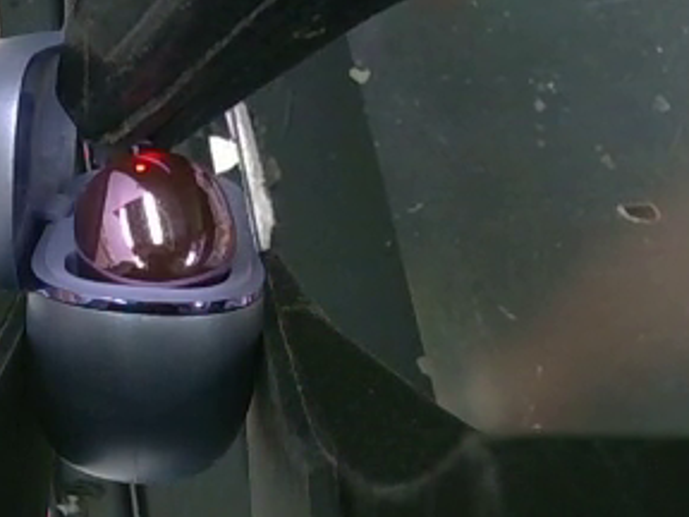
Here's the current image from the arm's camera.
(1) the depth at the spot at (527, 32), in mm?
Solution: Around 469 millimetres.
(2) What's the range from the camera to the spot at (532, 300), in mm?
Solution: Close to 427 millimetres.
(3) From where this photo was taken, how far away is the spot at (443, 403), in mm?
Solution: The camera is 394 millimetres from the spot at (443, 403).
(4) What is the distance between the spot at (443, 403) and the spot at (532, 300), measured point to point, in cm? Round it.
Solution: It's about 7 centimetres.
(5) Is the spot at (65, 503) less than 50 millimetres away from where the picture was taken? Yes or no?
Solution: No
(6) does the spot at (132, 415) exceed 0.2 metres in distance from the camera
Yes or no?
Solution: No
